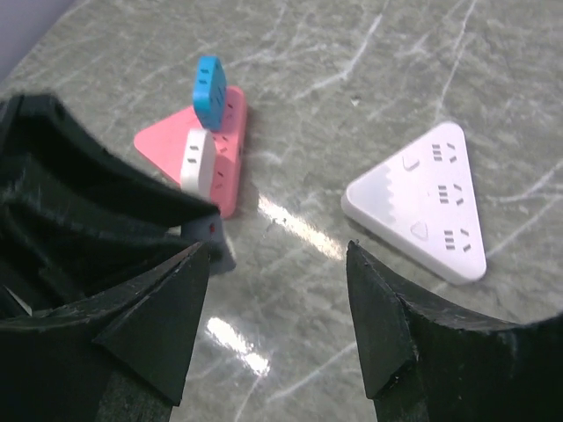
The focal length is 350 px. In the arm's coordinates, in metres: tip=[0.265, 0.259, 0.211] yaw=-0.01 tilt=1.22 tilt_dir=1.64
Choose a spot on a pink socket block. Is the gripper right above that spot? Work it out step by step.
Pink socket block: at (161, 142)
Going straight down, the gripper lands at: (331, 295)
Offset right in the picture ≈ -0.173 m
Offset up in the picture ≈ 0.161 m
Picture right, in the arm's axes = (cos(yaw), sin(yaw)) = (cos(-0.01), sin(-0.01)) = (1.000, -0.010)
Picture up, in the arm's axes = (-sin(yaw), cos(yaw)) = (0.010, 1.000)
Move = offset right · picture right + offset up · picture up = -0.173 · (1.000, -0.010) + 0.161 · (0.010, 1.000) = (-0.171, 0.163) m
Target = tip + move = (0.265, 0.259) + (-0.171, 0.163) = (0.094, 0.422) m
Distance to move = √((-0.171)² + 0.163²) = 0.236 m
Lined up (within 0.02 m)? 0.236 ≥ 0.02, so no
